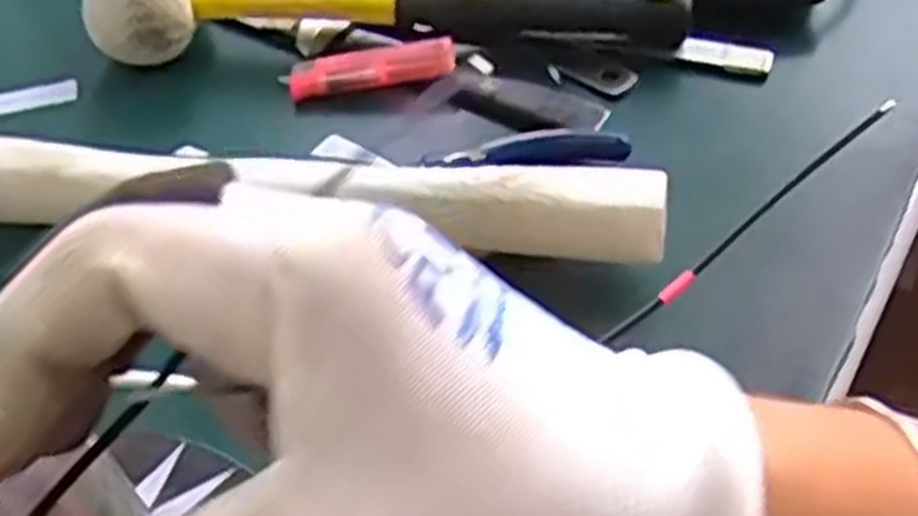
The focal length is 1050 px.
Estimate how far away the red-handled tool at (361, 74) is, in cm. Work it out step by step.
Edge pixels: (287, 84), (456, 55)
True size across the line of sight ~ 8.0 cm
Apparent size = sqrt((456 - 287)**2 + (84 - 55)**2) = 171 px
Distance = focal length * true size / apparent size = 1050 * 8.0 / 171 = 49.1 cm
